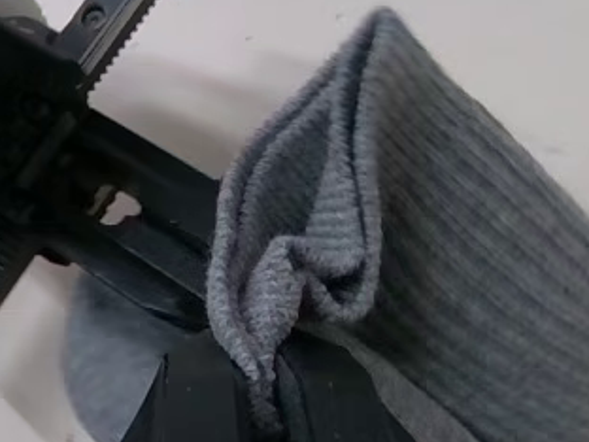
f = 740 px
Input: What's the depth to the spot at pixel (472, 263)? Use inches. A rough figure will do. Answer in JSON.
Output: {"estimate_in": 4}
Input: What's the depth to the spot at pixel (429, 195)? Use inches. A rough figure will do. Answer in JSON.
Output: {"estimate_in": 4}
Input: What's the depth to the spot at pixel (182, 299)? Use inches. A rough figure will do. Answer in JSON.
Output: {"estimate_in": 6}
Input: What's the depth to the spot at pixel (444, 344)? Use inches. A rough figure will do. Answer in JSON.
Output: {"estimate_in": 4}
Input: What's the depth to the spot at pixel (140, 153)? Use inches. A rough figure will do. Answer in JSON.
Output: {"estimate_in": 6}
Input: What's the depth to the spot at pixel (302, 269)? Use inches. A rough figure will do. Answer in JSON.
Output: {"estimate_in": 4}
